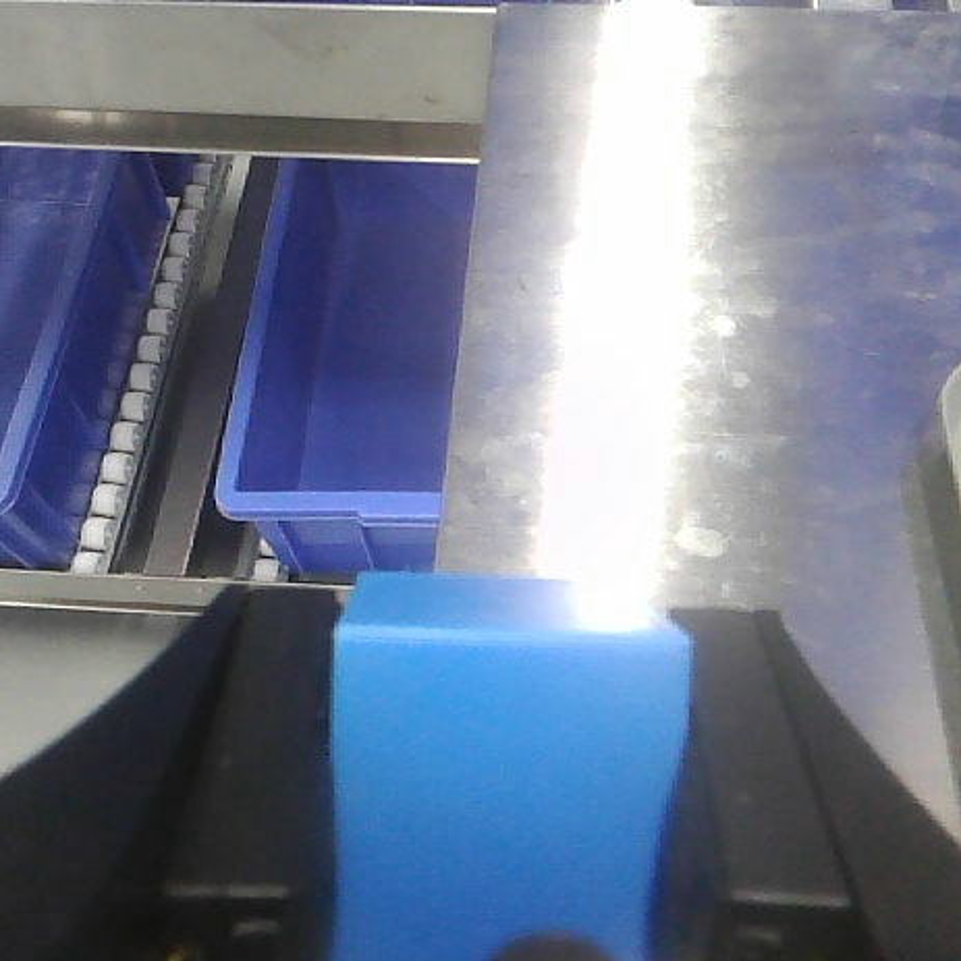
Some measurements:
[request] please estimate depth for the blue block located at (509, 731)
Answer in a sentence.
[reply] Its depth is about 93 mm.
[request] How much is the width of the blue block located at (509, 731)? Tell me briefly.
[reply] About 31 mm.
